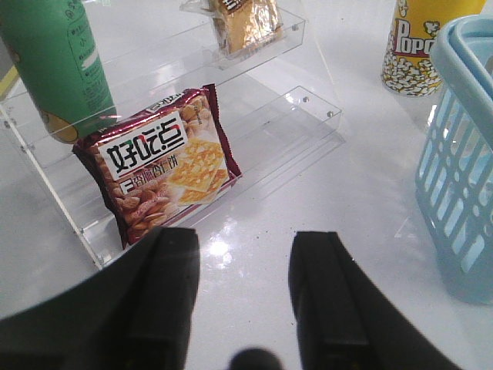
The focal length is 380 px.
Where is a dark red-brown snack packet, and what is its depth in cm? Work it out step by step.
Position in the image: (162, 163)
Edge pixels: (102, 194), (224, 134)
Apparent size = sqrt((224 - 102)**2 + (194 - 134)**2) = 136 px
Actual size ~ 13.6 cm
Depth = focal length * actual size / apparent size = 380 * 13.6 / 136 = 38.0 cm
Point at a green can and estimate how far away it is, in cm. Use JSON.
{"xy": [47, 34], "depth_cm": 28.4}
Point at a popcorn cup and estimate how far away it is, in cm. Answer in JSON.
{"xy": [410, 75], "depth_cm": 55.2}
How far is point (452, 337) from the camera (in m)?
0.34
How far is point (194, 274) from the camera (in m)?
0.10
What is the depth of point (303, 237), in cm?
10.9
